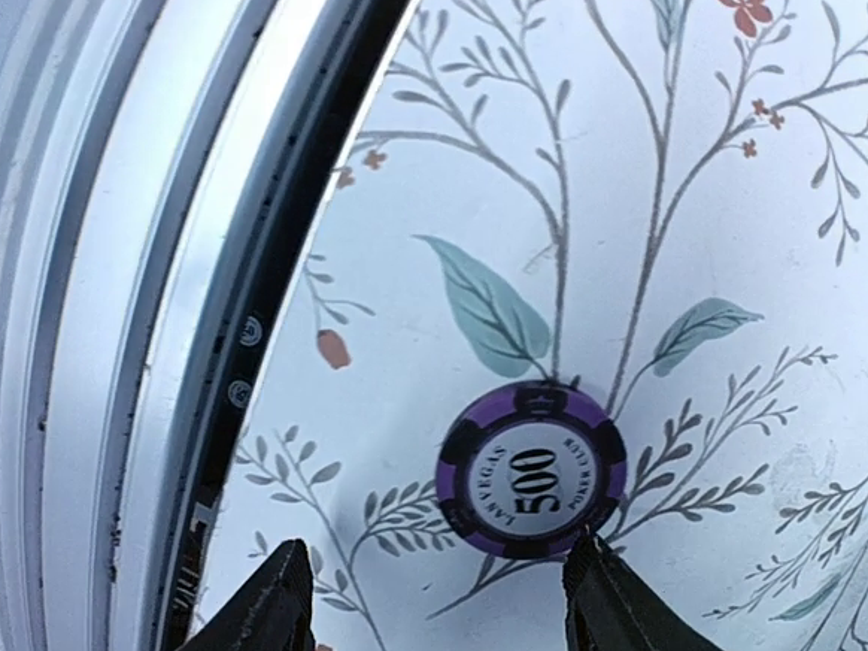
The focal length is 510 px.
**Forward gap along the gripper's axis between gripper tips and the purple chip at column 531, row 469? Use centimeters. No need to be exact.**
1 centimeter

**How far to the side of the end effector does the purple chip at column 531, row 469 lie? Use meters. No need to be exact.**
0.02 meters to the right

